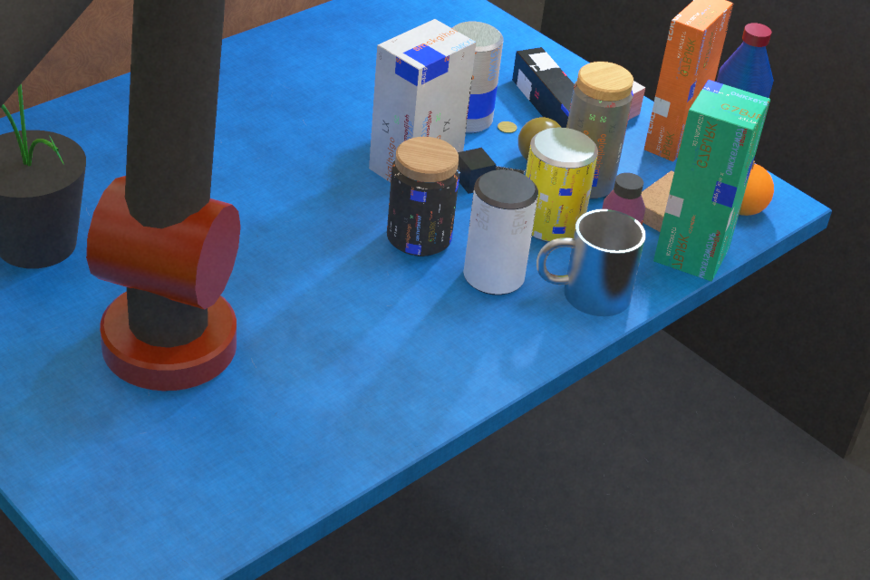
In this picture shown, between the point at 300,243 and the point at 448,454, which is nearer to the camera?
the point at 448,454

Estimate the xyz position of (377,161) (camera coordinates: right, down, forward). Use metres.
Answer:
(-0.067, -0.148, 1.679)

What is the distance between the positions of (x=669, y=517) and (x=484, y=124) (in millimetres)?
712

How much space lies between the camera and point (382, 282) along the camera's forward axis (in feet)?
5.061

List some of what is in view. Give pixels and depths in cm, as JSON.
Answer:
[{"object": "jar", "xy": [422, 196], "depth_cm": 152.1}]

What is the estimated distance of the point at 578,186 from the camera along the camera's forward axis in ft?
5.148

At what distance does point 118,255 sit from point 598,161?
58.8cm

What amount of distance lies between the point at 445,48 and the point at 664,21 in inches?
27.18

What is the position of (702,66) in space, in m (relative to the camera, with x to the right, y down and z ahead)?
(0.313, -0.261, 1.700)

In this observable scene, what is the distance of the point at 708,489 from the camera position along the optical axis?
2187 millimetres

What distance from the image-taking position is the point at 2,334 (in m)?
1.432

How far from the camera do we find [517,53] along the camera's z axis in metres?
1.842

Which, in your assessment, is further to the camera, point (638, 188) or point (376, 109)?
point (376, 109)

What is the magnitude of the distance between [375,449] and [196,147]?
32.5cm

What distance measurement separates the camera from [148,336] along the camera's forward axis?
4.535 feet

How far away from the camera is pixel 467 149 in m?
1.744

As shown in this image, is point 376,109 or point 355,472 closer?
point 355,472

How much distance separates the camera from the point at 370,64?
6.140ft
